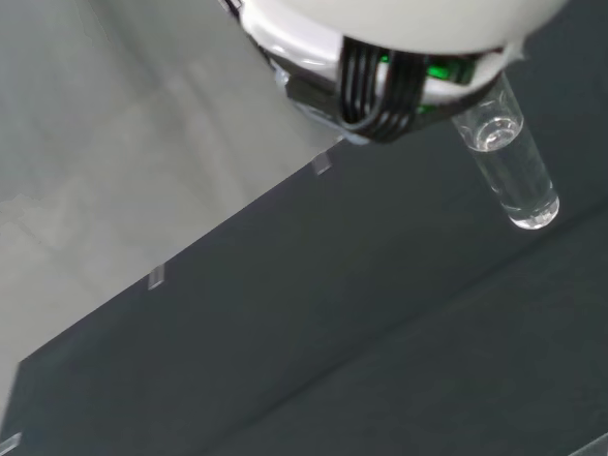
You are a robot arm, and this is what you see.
How far is the point at (325,310) away from the point at (26,33)? Answer in inches. Number only.
36.0

Which lies at the greater depth: the point at (26,33) or the point at (311,291)?
point at (26,33)

The point at (238,122) is it farther from camera than the point at (339,277)? Reply YES or NO.
YES.

Judge whether the point at (540,321) lies more than 8 inches away from the camera. Reply YES or NO.
YES.

How far from the camera would you say the point at (325,310) is? Answer in inches. Number only.
22.9

please estimate depth for the point at (93,286)
Answer in inches. Number only.
52.6

